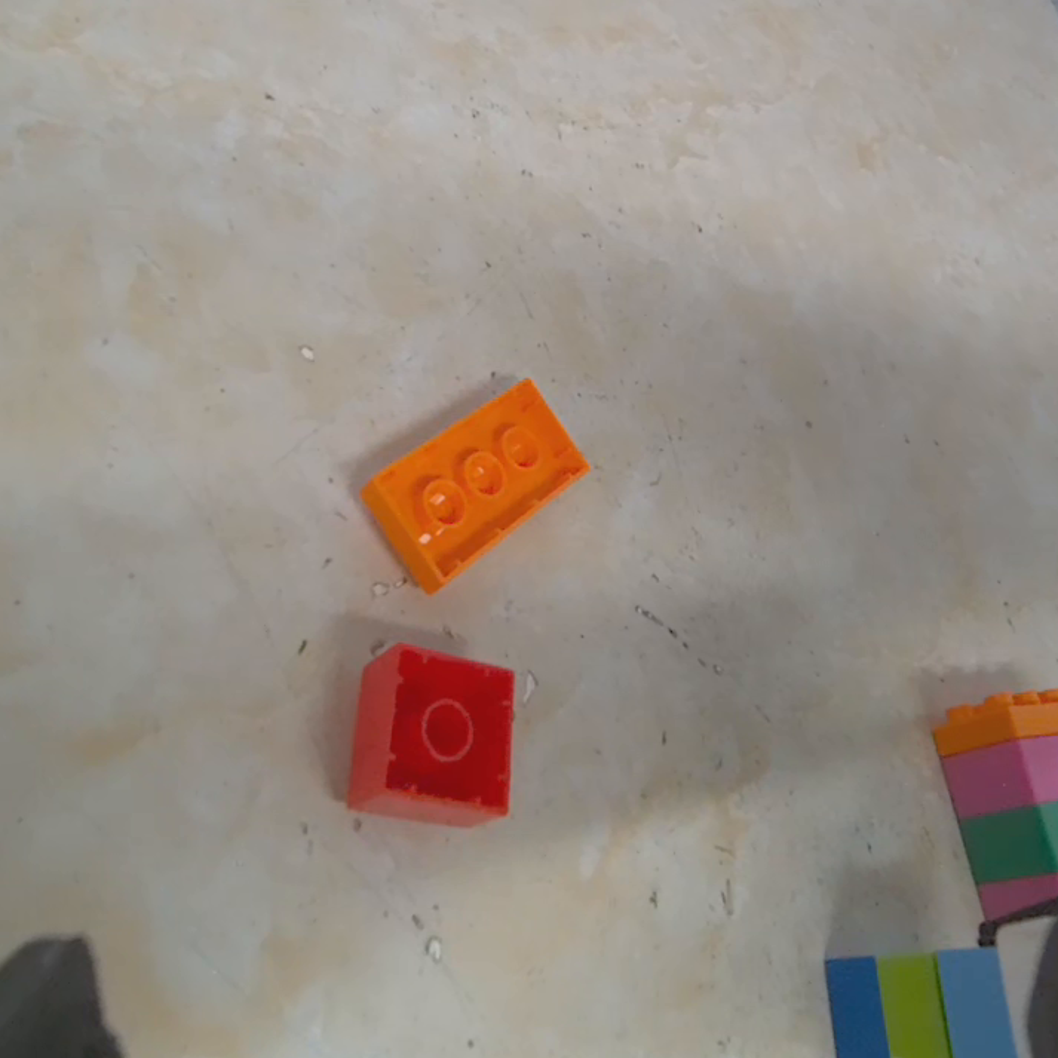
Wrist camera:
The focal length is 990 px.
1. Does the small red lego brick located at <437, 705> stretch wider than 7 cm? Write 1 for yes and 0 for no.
0
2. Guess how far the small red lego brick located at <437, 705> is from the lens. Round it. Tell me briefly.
Depth: 23 cm.
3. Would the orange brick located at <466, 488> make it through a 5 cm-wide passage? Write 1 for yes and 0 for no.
1
